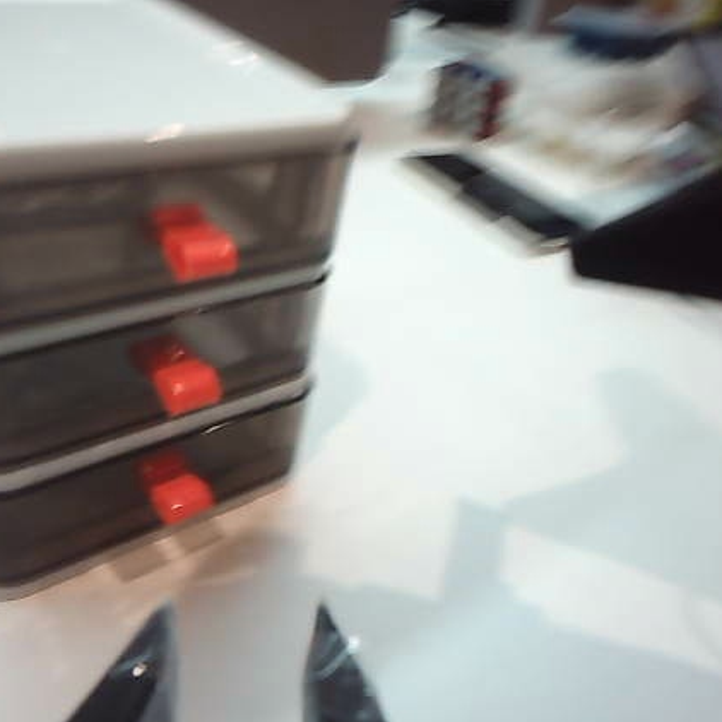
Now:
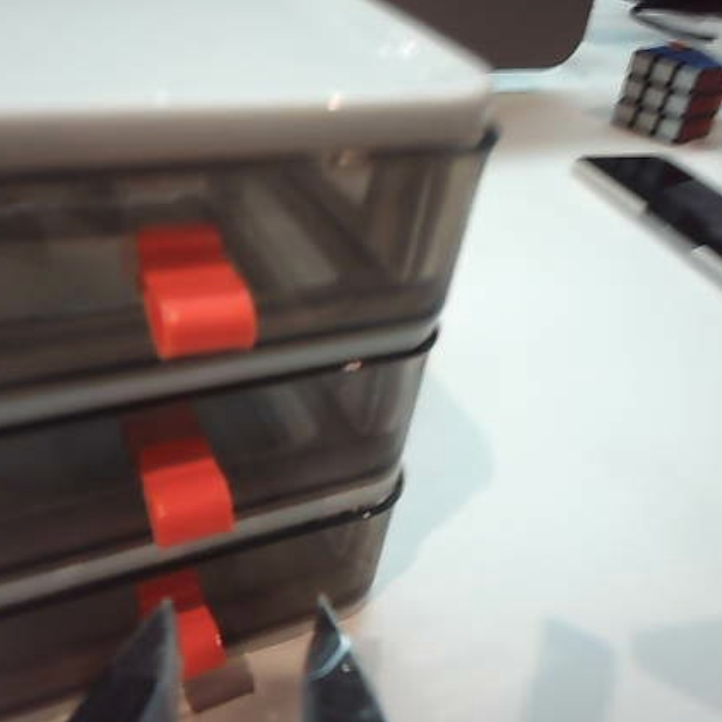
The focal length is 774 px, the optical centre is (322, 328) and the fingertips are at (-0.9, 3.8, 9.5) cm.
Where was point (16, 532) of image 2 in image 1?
[70, 419]
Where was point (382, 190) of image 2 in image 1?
[283, 181]
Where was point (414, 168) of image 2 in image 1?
[305, 166]
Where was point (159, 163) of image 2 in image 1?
[165, 167]
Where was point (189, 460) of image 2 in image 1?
[186, 360]
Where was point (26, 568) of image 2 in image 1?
[76, 444]
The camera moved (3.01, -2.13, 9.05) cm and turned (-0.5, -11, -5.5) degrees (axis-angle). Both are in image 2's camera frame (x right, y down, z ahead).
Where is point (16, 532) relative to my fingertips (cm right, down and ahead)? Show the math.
Match in image 1: (70, 419)
Lens distortion: small
Corrected for the turn = (70, 419) rotated by (0.5, 11, 5.5) degrees = (220, 392)
Shift in x = 220 - 16 = 204 px
Pixels from centre = 220 - 322 = -102 px
Depth = (focal length * move right - pixels from centre * move ahead) / shift = (774 * 3.01 - (-102) * 9.05) / 204 = (2329.74 - (-923.1)) / 204 = 3252.84 / 204 = 15.9 cm
Right of the camera = (x - centre x) * depth / focal length = (16 - 322) * 15.9 / 774 = -6.3 cm
Down from the camera = (y - centre y) * depth / focal length = (532 - 328) * 15.9 / 774 = 4.2 cm
Offset = (right, down, depth) - fingertips = (-6.3, 4.2, 15.9) - (-0.9, 3.8, 9.5) = (-5.4, 0.4, 6.4) cm
Between the fingers? no
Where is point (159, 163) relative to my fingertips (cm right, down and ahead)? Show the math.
Match in image 1: (165, 167)
Lens distortion: small
Corrected for the turn = (165, 167) rotated by (0.5, 11, 5.5) degrees = (331, 156)
Shift in x = 331 - 159 = 172 px
Pixels from centre = 331 - 322 = 9 px
Depth = (focal length * move right - pixels from centre * move ahead) / shift = (774 * 3.01 - 9 * 9.05) / 172 = (2329.74 - 81.45) / 172 = 2248.29 / 172 = 13.1 cm
Right of the camera = (x - centre x) * depth / focal length = (159 - 322) * 13.1 / 774 = -2.8 cm
Down from the camera = (y - centre y) * depth / focal length = (163 - 328) * 13.1 / 774 = -2.8 cm
Offset = (right, down, depth) - fingertips = (-2.8, -2.8, 13.1) - (-0.9, 3.8, 9.5) = (-1.9, -6.6, 3.6) cm
Between the fingers? no
